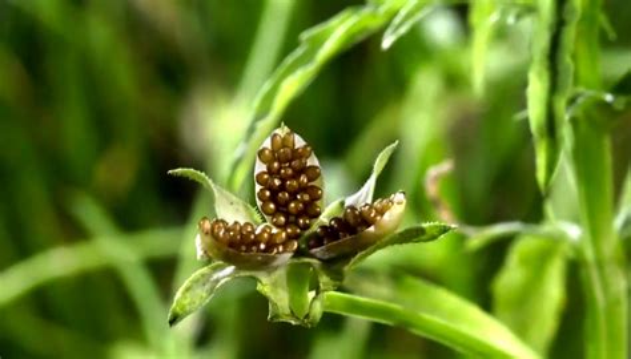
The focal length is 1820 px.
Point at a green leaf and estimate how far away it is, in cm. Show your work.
Location: (533, 290)
Endpoints: (529, 343), (537, 237)
Span in the image = √((537 - 529)² + (343 - 237)²) = 106 px
Actual span ≈ 1.1 cm
Depth = focal length × actual span / span in the image = 1820 × 1.1 / 106 = 18.9 cm
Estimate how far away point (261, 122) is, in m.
0.175
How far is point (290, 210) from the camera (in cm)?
14.4
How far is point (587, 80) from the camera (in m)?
0.165
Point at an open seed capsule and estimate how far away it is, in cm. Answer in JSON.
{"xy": [288, 182], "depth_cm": 14.5}
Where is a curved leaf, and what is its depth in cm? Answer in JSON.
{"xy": [221, 198], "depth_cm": 14.6}
